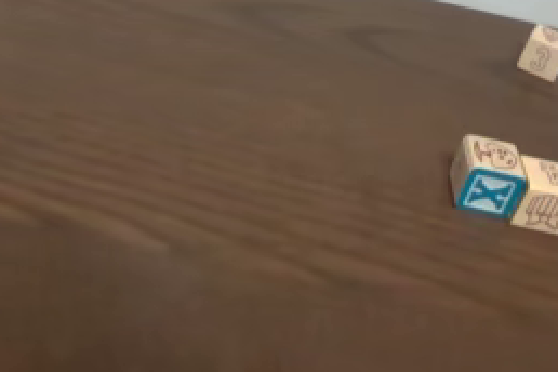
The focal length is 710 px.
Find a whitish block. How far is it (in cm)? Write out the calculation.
Position in the image: (550, 202)
Edges: (542, 229), (555, 163)
Span in the image = √((555 - 542)² + (229 - 163)²) = 67 px
Real span ≈ 3.6 cm
Depth = focal length × real span / span in the image = 710 × 3.6 / 67 = 38.1 cm
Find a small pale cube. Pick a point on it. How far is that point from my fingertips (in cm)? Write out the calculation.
Where the fingertips would meet: at (273, 330), depth ≈ 9.5 cm
Small pale cube: at (487, 174), depth ≈ 37.3 cm
Ahead = object depth - fingertip depth = 37.3 - 9.5 = 27.8 cm
Right of the fingertips ≈ 11.1 cm
Down from the fingertips ≈ 1.5 cm
Total distance = √(ahead² + right² + down²) = √(27.8² + 11.1² + 1.5²) = 30.0 cm
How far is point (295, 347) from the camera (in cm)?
29.1
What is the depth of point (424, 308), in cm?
32.2
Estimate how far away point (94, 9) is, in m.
0.484
